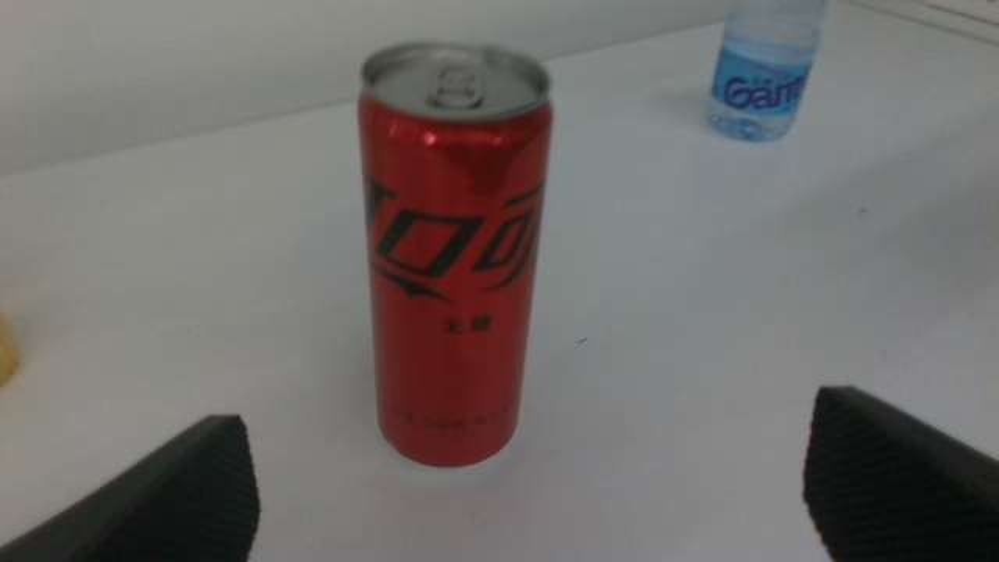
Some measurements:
Consider two statements: the bottle located at (x=771, y=25) is to the right of the red can located at (x=453, y=106), and the bottle located at (x=771, y=25) is to the left of the red can located at (x=453, y=106). Which statement fails, the first claim or the second claim?

The second claim

Were the two exactly the same model, which would appear bigger in this gripper's view, the bottle located at (x=771, y=25) or the red can located at (x=453, y=106)?

The red can

Reading the image from its left edge, does the red can located at (x=453, y=106) come later than the bottle located at (x=771, y=25)?

No

